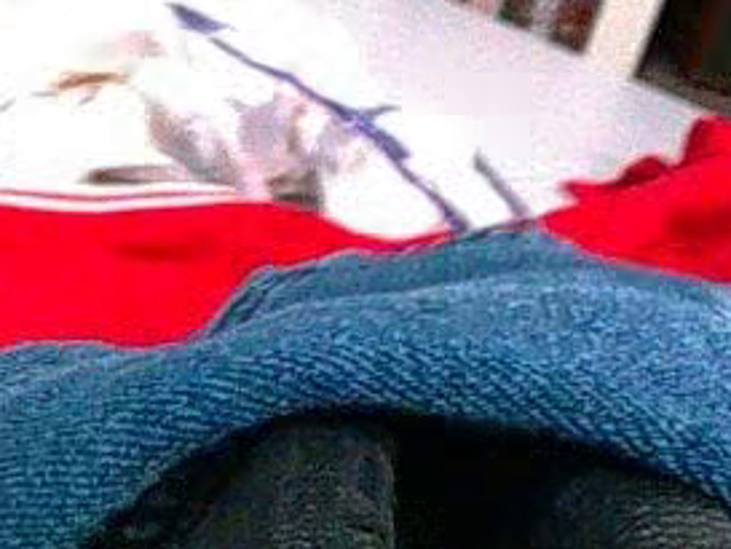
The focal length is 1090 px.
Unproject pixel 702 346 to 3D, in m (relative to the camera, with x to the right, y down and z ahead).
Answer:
(0.023, 0.005, 0.075)

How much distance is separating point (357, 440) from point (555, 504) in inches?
0.54

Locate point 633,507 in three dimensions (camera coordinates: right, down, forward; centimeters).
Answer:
(1.7, 1.4, 6.7)

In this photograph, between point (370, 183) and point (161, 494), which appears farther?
point (370, 183)

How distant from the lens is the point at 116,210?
38.1 cm

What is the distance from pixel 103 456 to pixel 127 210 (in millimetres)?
314

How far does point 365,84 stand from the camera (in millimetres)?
488

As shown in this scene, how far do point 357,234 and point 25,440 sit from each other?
0.334 metres

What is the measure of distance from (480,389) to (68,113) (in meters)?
0.384

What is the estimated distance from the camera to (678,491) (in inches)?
2.65

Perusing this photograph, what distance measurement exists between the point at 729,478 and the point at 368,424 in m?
0.023

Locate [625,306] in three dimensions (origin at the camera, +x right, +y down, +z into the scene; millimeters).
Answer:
(19, 2, 78)

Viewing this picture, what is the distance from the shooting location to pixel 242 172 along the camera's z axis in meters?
0.431

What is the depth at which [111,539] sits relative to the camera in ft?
0.259

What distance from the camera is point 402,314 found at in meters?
0.078

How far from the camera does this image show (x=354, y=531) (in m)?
0.065

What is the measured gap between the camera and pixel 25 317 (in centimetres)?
32.9

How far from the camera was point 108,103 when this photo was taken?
0.427m
